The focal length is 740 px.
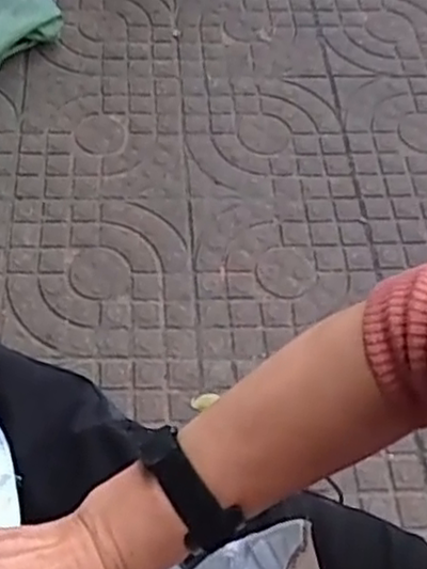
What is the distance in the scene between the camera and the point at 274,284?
98.1 cm

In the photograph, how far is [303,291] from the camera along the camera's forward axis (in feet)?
3.21

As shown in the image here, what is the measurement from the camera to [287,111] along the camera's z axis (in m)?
1.13

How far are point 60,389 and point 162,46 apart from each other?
68.2cm

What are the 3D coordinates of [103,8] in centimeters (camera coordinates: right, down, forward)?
(-18.0, -45.3, 117.0)

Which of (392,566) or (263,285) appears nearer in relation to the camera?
(392,566)

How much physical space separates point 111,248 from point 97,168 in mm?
134

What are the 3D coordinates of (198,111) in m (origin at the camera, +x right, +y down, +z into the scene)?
(-0.024, -0.265, 1.116)

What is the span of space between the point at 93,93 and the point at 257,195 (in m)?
0.30

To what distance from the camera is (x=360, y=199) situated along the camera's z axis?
106.6cm

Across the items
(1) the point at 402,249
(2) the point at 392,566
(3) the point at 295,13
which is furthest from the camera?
(3) the point at 295,13

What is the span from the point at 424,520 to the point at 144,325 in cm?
38.7

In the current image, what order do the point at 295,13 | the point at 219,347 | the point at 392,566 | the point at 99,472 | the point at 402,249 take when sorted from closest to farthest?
the point at 392,566 → the point at 99,472 → the point at 219,347 → the point at 402,249 → the point at 295,13

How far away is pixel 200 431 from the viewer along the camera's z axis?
0.42 m

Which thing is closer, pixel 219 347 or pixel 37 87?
pixel 219 347

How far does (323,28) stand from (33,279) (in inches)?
26.10

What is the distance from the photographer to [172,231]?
3.290 ft

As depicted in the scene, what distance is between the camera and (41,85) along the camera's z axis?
3.551 feet

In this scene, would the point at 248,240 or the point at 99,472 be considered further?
the point at 248,240

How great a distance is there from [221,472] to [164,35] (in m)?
0.92

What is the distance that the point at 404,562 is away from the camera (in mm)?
522

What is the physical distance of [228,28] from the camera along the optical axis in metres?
1.20

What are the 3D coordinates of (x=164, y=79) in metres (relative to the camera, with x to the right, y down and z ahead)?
(-0.075, -0.319, 1.127)
